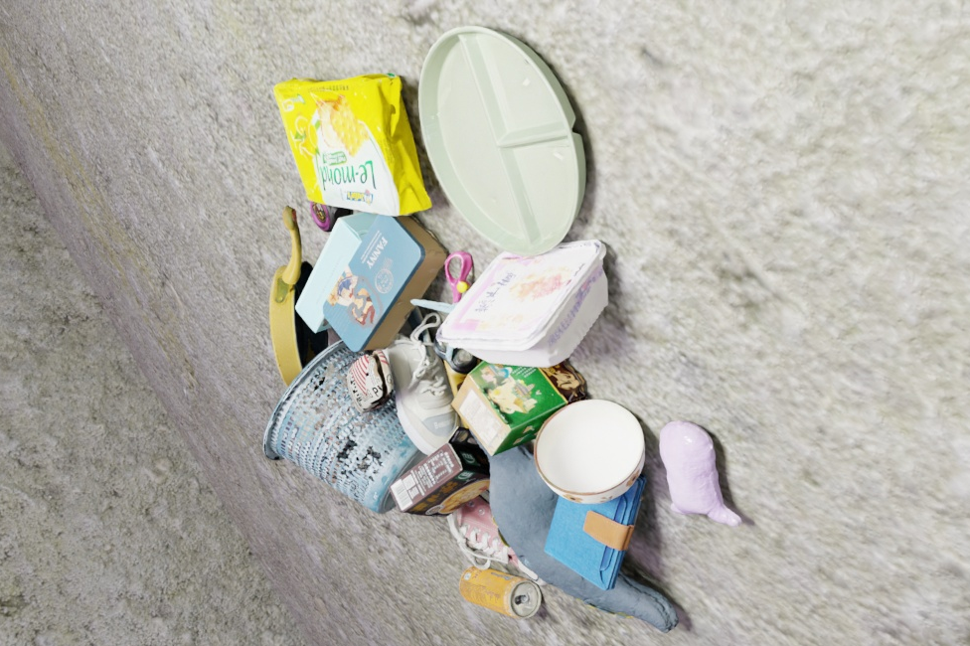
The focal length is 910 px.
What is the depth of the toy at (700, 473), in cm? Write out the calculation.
Edge pixels: (679, 420), (717, 522)
Physical span ≈ 10.4 cm
Apparent span = √((717 − 679)² + (522 − 420)²) = 109 px
Depth = focal length × physical span ÷ apparent span = 910 × 10.4 ÷ 109 = 86.8 cm
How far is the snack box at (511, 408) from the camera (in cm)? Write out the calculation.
Edge pixels: (453, 399), (586, 398)
Physical span ≈ 14.8 cm
Apparent span = √((586 − 453)² + (399 − 398)²) = 133 px
Depth = focal length × physical span ÷ apparent span = 910 × 14.8 ÷ 133 = 101.3 cm
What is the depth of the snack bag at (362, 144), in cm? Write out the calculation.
Edge pixels: (357, 76), (392, 216)
Physical span ≈ 17.1 cm
Apparent span = √((392 − 357)² + (216 − 76)²) = 144 px
Depth = focal length × physical span ÷ apparent span = 910 × 17.1 ÷ 144 = 108.1 cm
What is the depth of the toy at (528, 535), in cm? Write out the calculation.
Edge pixels: (497, 454), (661, 631)
Physical span ≈ 29.2 cm
Apparent span = √((661 − 497)² + (631 − 454)²) = 241 px
Depth = focal length × physical span ÷ apparent span = 910 × 29.2 ÷ 241 = 110.3 cm
